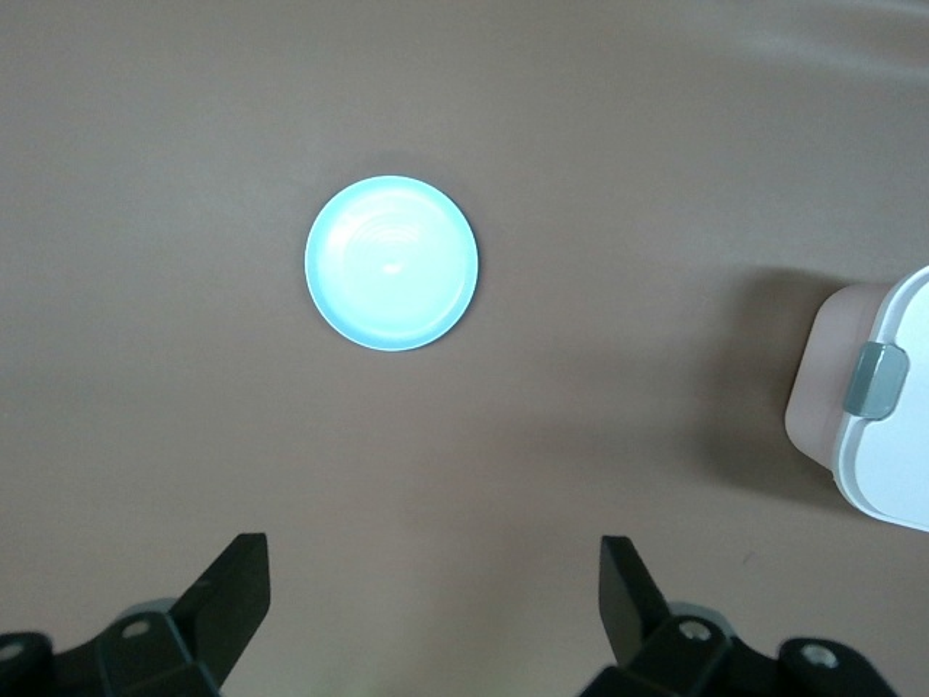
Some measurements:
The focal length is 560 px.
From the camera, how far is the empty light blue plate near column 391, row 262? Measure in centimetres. Approximately 60.9 cm
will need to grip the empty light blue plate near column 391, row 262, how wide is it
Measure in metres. Approximately 0.184 m
